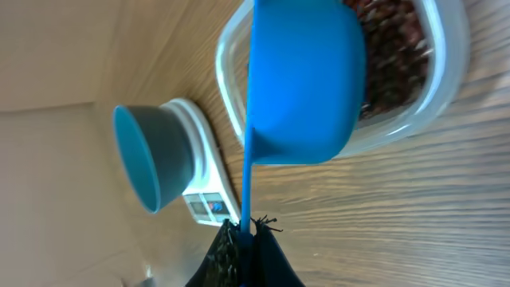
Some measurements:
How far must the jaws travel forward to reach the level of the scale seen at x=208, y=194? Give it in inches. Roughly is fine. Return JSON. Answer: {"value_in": 11}
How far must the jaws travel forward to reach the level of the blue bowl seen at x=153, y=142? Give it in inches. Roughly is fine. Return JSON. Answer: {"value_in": 9}
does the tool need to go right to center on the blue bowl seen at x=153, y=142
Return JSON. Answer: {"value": false}
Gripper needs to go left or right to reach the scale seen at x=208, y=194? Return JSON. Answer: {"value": "left"}
